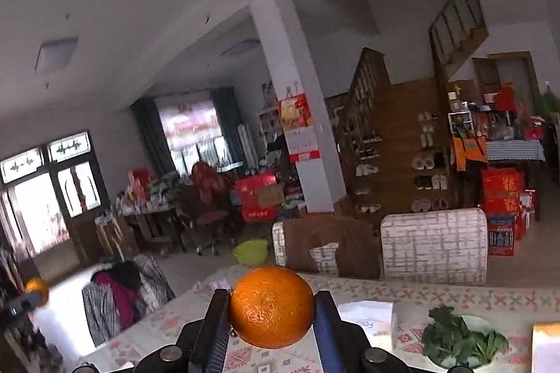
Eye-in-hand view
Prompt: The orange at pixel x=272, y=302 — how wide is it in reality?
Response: The width of the orange at pixel x=272, y=302 is 3.2 cm.

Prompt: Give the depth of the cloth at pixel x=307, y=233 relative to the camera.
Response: The range from the camera to the cloth at pixel x=307, y=233 is 123.7 cm.

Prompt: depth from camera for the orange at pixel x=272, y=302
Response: The range from the camera to the orange at pixel x=272, y=302 is 10.5 cm.

